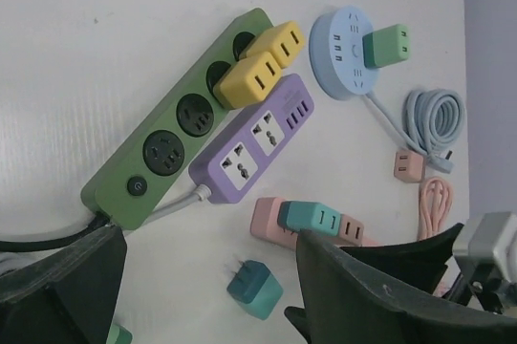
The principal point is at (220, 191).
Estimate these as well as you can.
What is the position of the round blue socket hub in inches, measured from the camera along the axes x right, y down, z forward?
(5.6, -5.4, 17.2)
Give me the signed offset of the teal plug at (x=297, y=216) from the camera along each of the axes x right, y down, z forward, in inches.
(2.9, 0.9, 13.9)
